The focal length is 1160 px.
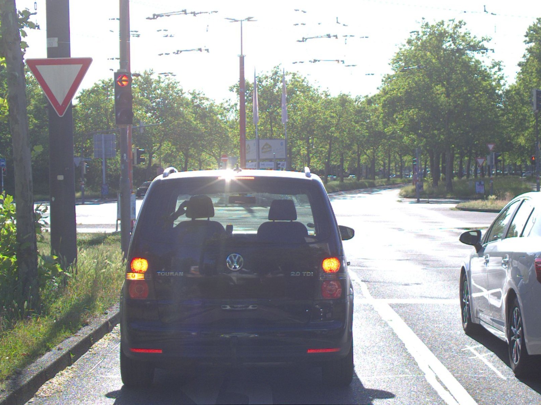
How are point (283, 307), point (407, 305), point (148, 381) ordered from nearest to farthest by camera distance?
1. point (283, 307)
2. point (148, 381)
3. point (407, 305)

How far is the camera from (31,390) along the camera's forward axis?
8.00 m

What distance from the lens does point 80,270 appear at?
13507mm

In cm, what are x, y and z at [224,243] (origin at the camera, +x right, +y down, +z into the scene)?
(-39, 34, 974)

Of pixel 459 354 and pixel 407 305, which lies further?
pixel 407 305

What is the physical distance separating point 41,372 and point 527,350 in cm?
372

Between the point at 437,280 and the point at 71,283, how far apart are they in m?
7.13

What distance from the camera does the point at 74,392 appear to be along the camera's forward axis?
8546 millimetres

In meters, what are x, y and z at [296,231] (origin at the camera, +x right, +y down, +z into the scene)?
(0.21, 0.24, 9.69)

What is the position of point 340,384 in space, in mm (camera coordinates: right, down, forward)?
(507, 1315, 8425)

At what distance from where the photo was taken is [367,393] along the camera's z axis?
8450 millimetres

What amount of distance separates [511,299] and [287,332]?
2.48 meters

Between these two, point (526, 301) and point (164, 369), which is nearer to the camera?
point (164, 369)

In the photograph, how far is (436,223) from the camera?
42.1m

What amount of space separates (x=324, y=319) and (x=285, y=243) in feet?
1.96

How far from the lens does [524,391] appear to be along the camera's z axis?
862 centimetres

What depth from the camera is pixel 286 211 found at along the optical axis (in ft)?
26.7

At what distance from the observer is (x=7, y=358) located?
874cm

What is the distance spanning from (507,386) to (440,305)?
19.3ft

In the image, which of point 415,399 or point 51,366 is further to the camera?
point 51,366

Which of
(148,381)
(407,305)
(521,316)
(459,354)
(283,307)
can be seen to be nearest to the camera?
(283,307)

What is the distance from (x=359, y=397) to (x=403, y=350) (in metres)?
2.38

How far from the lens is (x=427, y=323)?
12.7 metres
